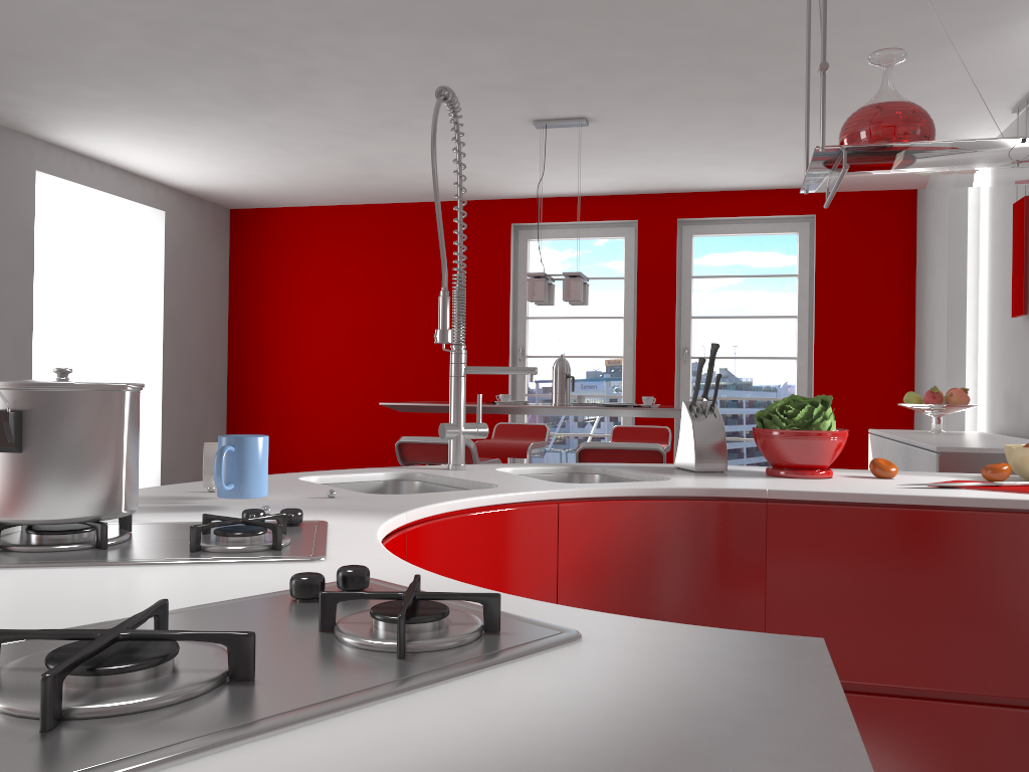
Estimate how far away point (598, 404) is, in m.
4.928
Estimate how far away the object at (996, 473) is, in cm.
214.1
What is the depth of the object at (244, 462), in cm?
145.8
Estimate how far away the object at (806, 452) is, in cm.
220.5
